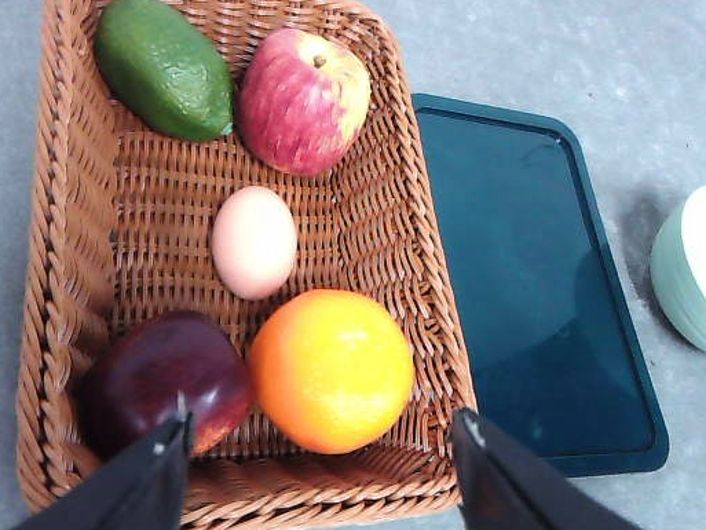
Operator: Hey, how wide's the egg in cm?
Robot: 4.2 cm.
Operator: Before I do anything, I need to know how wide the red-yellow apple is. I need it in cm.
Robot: 6.7 cm.
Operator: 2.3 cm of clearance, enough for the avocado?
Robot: No.
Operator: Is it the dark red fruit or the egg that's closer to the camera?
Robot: The dark red fruit.
